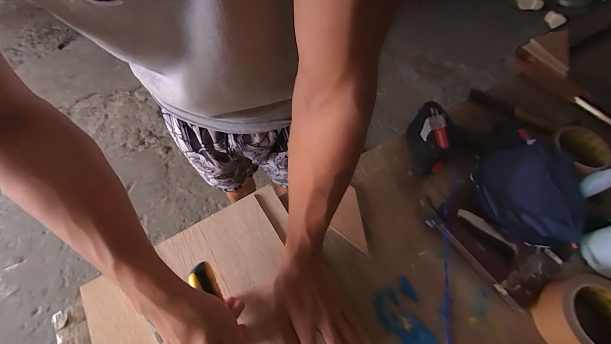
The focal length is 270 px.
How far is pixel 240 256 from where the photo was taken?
38.7 cm

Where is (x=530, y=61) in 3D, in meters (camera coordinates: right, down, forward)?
(0.496, -0.244, 0.585)

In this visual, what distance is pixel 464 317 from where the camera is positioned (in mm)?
357

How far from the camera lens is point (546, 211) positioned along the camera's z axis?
385 millimetres

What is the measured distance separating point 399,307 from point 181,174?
1.26 metres

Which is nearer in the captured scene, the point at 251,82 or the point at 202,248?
the point at 251,82

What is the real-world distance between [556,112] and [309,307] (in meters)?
0.61

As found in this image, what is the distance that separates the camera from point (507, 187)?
16.18 inches

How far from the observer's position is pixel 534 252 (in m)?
0.38

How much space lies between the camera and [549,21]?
2.00m

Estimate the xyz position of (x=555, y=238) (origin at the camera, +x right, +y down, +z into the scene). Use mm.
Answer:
(354, 95, 377)

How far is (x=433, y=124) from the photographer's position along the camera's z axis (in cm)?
42.4

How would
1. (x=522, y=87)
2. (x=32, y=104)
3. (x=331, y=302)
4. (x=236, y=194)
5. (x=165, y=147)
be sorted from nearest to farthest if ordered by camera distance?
(x=32, y=104) → (x=331, y=302) → (x=522, y=87) → (x=236, y=194) → (x=165, y=147)

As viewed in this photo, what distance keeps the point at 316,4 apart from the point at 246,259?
1.094ft

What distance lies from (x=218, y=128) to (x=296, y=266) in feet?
0.89

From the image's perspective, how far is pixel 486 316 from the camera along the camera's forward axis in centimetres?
35.7

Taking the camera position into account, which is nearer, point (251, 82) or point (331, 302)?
point (251, 82)

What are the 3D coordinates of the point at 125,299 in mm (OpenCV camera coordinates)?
(-242, 172, 358)

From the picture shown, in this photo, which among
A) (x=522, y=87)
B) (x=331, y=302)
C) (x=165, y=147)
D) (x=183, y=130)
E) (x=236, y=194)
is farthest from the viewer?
(x=165, y=147)

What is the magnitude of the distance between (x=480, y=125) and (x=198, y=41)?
0.51 m

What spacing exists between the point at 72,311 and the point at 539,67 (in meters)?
0.94

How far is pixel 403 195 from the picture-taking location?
1.432 feet

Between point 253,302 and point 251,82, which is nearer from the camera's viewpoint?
point 251,82
